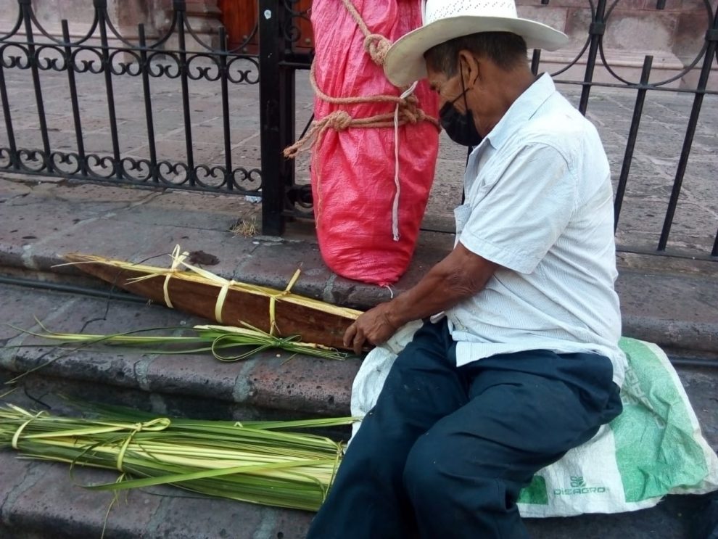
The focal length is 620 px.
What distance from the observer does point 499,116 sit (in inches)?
67.4

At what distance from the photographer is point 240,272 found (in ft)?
8.05

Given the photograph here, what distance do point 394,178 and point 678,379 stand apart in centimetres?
111

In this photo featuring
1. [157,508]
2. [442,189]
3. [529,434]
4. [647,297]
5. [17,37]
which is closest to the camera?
[529,434]

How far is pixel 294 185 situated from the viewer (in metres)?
2.80

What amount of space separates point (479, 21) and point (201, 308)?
4.70 feet

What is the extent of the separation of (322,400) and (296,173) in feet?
6.62

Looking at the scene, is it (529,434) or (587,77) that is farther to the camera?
(587,77)

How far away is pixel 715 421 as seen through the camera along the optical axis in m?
2.02

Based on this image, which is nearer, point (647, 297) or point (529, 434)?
point (529, 434)

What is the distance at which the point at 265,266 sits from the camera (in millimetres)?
2496

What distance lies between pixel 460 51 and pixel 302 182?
76.4 inches

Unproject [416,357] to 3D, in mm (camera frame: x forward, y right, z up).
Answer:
(1889, 176, -268)

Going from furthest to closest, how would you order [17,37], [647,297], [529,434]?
[17,37], [647,297], [529,434]

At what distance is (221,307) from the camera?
2279mm

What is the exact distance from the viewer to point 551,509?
1710 millimetres

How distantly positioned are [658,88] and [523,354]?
135 centimetres

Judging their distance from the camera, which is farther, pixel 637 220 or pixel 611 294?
pixel 637 220

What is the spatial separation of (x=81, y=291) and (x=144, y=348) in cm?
53

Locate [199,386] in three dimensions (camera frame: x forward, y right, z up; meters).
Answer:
(2.10, -0.54, -0.40)

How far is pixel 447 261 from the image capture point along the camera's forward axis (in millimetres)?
1702

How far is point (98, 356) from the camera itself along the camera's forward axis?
221 centimetres

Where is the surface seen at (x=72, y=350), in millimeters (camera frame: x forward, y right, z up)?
(2242, -1038, -292)
